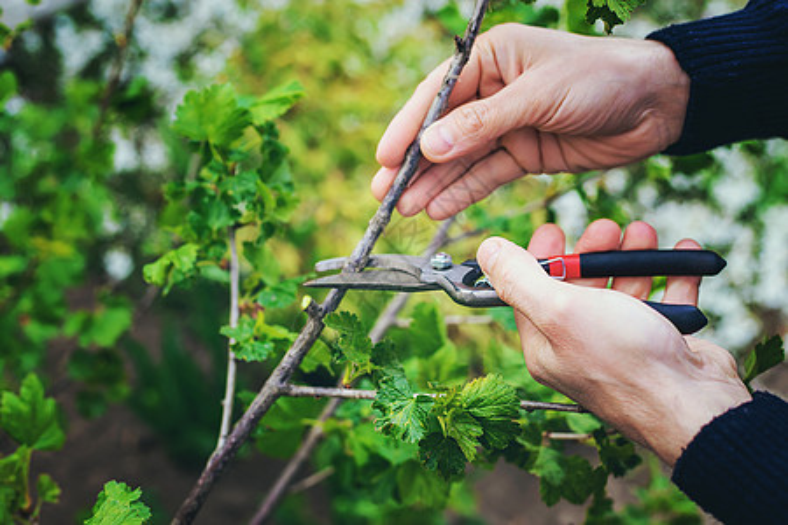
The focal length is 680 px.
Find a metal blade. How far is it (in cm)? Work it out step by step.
Location: (373, 282)
Edges: (305, 282), (438, 286)
Apparent size = √((438 − 305)² + (286 − 282)²) = 133 px
True size ≈ 6.5 cm
Distance = focal length × true size ÷ apparent size = 680 × 6.5 ÷ 133 = 33.2 cm
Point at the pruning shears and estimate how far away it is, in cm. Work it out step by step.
Location: (557, 268)
Edges: (309, 282), (718, 272)
Apparent size = √((718 − 309)² + (282 − 272)²) = 409 px
True size ≈ 20.5 cm
Distance = focal length × true size ÷ apparent size = 680 × 20.5 ÷ 409 = 34.1 cm
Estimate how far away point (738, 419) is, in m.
0.271
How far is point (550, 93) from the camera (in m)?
0.371
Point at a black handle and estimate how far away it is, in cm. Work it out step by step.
Location: (650, 263)
Edges: (580, 265), (724, 261)
Apparent size = √((724 − 580)² + (265 − 261)²) = 144 px
True size ≈ 7.4 cm
Distance = focal length × true size ÷ apparent size = 680 × 7.4 ÷ 144 = 34.9 cm
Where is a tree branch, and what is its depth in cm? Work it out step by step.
Location: (232, 340)
Edges: (221, 447), (233, 226)
Apparent size = √((233 − 221)² + (447 − 226)²) = 221 px
True size ≈ 11.5 cm
Distance = focal length × true size ÷ apparent size = 680 × 11.5 ÷ 221 = 35.4 cm
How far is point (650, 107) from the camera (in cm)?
40.2
